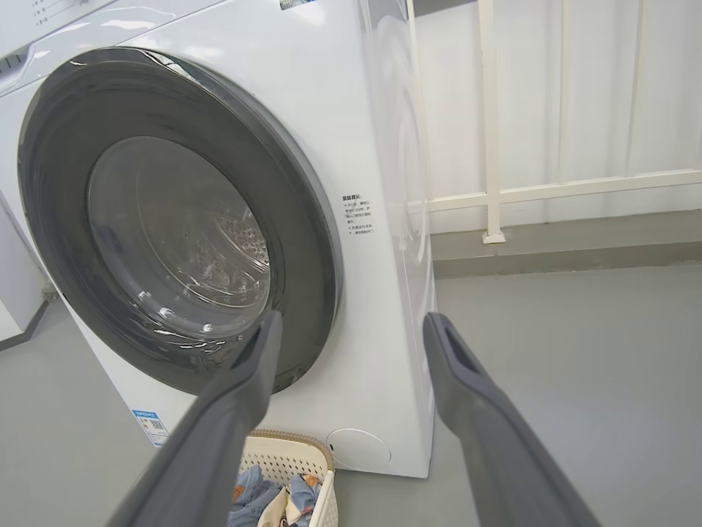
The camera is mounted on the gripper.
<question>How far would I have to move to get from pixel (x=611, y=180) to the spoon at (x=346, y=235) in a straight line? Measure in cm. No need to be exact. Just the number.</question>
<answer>Can't see any spoon</answer>
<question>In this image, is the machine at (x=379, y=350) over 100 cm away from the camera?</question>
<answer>No</answer>
